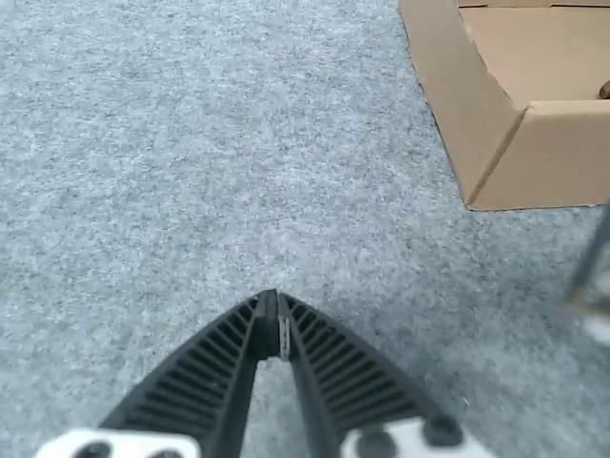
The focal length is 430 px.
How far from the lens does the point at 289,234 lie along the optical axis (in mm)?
150

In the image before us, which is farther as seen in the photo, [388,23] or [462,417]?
[388,23]

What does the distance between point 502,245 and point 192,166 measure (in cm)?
11.9

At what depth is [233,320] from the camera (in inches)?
4.29

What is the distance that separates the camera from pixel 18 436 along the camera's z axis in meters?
0.116

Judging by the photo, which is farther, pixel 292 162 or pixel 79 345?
pixel 292 162

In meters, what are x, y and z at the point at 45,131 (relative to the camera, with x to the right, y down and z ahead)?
(-0.086, -0.032, 0.149)

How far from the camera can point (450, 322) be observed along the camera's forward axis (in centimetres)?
15.1

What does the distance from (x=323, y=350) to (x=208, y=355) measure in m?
0.026

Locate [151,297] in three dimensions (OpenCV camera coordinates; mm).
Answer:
(-45, 23, 135)

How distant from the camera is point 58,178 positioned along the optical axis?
5.62 inches

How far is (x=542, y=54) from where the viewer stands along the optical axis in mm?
208

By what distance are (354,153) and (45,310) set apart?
116 mm

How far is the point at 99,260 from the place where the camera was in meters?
0.136

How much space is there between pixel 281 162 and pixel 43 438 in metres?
0.111

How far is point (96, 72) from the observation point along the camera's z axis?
160mm

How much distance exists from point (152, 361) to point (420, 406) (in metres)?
0.080

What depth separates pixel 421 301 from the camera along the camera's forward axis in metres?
0.151

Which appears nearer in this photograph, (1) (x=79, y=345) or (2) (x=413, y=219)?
(1) (x=79, y=345)

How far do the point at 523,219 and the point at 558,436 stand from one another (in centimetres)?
7.7

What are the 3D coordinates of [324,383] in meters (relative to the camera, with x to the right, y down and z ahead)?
(0.006, 0.032, 0.089)
